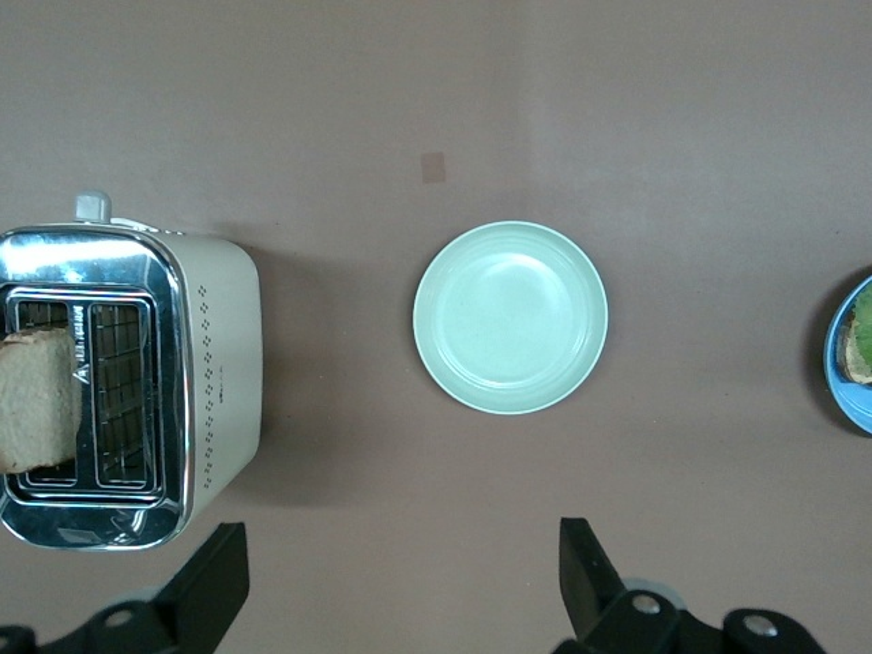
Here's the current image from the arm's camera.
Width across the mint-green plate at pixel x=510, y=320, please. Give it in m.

0.20 metres

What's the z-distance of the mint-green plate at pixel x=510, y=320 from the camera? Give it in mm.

555 millimetres

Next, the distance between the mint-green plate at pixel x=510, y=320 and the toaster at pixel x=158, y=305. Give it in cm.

33 centimetres

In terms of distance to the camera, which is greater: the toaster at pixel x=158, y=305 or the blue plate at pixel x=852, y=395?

The blue plate

